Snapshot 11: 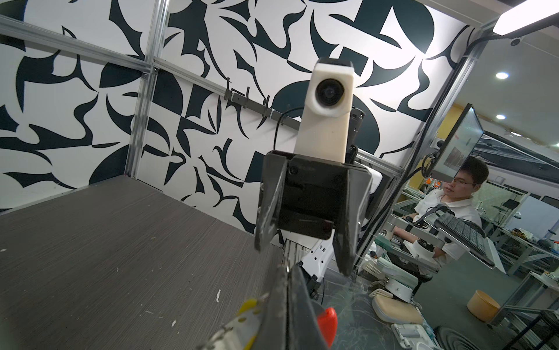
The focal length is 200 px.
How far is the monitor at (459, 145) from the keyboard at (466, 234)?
25.1 centimetres
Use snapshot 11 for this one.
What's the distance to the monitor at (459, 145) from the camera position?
59.9 centimetres
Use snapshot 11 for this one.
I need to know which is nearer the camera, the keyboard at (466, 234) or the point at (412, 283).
The keyboard at (466, 234)
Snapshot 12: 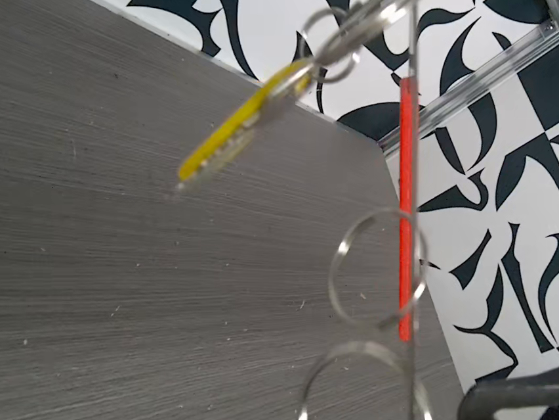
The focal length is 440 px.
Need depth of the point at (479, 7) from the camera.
65.1 centimetres
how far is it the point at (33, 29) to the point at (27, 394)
29.3 centimetres
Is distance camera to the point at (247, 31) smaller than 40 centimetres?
Nope
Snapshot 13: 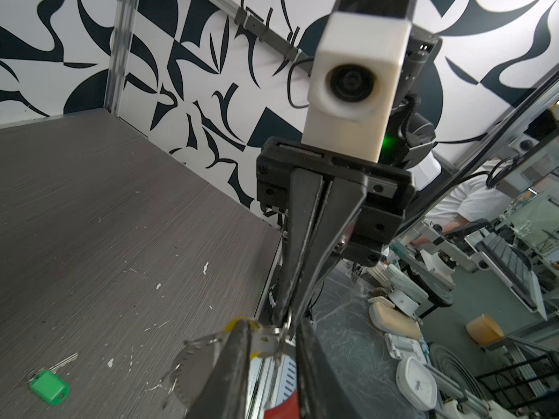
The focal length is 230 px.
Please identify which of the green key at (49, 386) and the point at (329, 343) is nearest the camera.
The green key at (49, 386)
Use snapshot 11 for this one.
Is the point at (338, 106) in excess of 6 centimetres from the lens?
Yep
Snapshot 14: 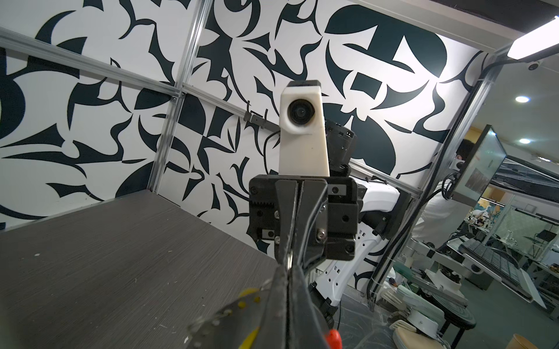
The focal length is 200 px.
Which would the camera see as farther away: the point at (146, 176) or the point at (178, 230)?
The point at (146, 176)
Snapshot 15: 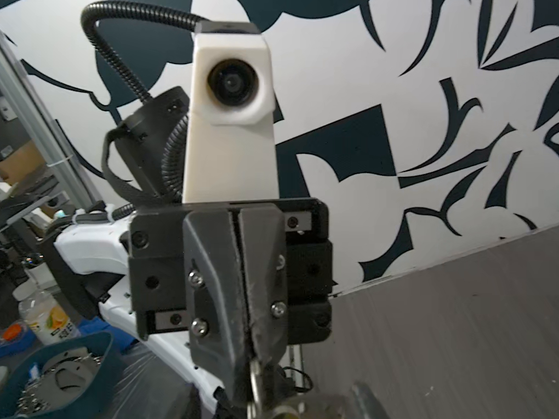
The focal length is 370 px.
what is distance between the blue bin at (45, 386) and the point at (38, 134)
47.1 centimetres
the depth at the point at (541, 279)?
58.6 centimetres
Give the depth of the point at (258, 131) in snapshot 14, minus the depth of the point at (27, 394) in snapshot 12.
46.1 centimetres
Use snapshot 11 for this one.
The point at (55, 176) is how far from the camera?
59.1 centimetres
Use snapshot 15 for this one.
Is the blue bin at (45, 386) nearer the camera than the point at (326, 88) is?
Nope
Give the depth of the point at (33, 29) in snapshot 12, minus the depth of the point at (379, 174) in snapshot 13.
31.0 centimetres
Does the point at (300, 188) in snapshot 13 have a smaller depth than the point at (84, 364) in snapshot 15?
Yep
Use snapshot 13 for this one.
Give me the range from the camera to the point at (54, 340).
34.1 centimetres
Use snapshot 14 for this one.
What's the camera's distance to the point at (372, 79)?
70.4 centimetres
